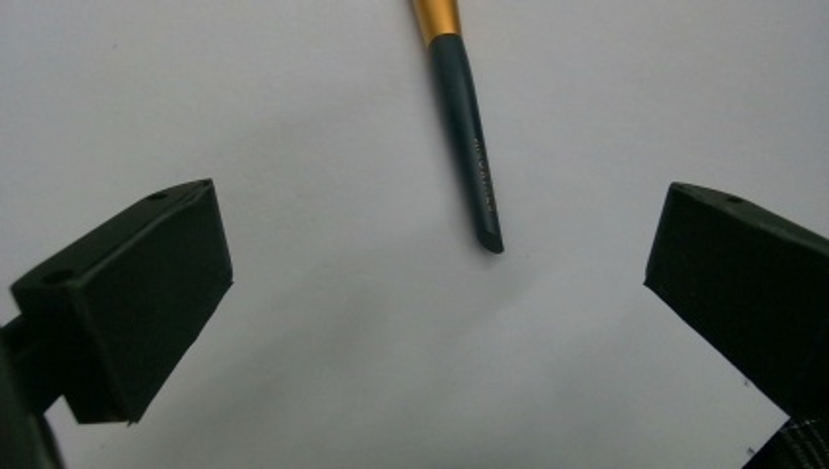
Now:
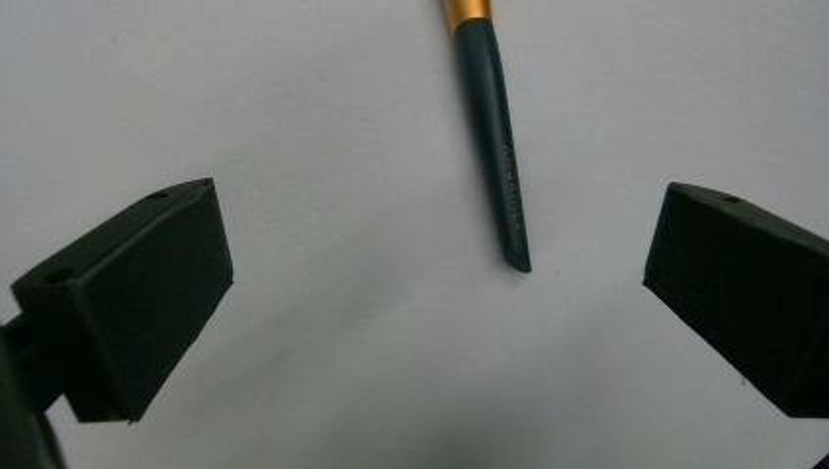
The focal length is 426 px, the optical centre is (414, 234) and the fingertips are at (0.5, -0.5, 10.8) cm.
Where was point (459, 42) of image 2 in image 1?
[433, 56]
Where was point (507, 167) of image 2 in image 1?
[478, 157]
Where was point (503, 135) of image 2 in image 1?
[475, 132]
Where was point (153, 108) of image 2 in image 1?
[148, 106]
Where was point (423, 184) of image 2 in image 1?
[402, 175]
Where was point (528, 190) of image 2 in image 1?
[499, 180]
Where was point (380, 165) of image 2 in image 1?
[362, 158]
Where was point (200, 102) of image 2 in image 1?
[194, 101]
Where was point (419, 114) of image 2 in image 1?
[398, 115]
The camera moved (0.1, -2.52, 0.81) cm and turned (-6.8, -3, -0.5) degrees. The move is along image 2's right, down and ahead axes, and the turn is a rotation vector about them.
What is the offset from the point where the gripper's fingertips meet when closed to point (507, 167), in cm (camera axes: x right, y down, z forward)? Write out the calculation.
In image 1: (478, 157)
Lens distortion: small
Corrected for the turn = (478, 157) rotated by (6.8, 3, 0.5) degrees = (504, 103)
Parallax in y = 103 - 167 = -64 px
Pixels from centre = 103 - 234 = -131 px
Depth = (focal length × move down - pixels from centre × move ahead) / parallax = (426 × (-2.52) - (-131) × 0.81) / (-64) = (-1073.52 - (-106.11)) / (-64) = -967.41 / (-64) = 15.1 cm
Right of the camera = (x - centre x) × depth / focal length = (507 - 414) × 15.1 / 426 = 3.3 cm
Down from the camera = (y - centre y) × depth / focal length = (167 - 234) × 15.1 / 426 = -2.4 cm
From the fingertips = (right, down, depth) - fingertips = (3.3, -2.4, 15.1) - (0.5, -0.5, 10.8) = (2.8, -1.9, 4.3) cm
If I closed now, would that point be between the fingertips? no
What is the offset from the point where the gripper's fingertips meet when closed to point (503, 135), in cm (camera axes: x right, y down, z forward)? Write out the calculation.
In image 1: (475, 132)
Lens distortion: small
Corrected for the turn = (475, 132) rotated by (6.8, 3, 0.5) degrees = (502, 76)
Parallax in y = 76 - 135 = -59 px
Pixels from centre = 76 - 234 = -158 px
Depth = (focal length × move down - pixels from centre × move ahead) / parallax = (426 × (-2.52) - (-158) × 0.81) / (-59) = (-1073.52 - (-127.98)) / (-59) = -945.54 / (-59) = 16.0 cm
Right of the camera = (x - centre x) × depth / focal length = (503 - 414) × 16.0 / 426 = 3.3 cm
Down from the camera = (y - centre y) × depth / focal length = (135 - 234) × 16.0 / 426 = -3.7 cm
From the fingertips = (right, down, depth) - fingertips = (3.3, -3.7, 16.0) - (0.5, -0.5, 10.8) = (2.8, -3.2, 5.2) cm
If I closed now, would that point be between the fingertips? no
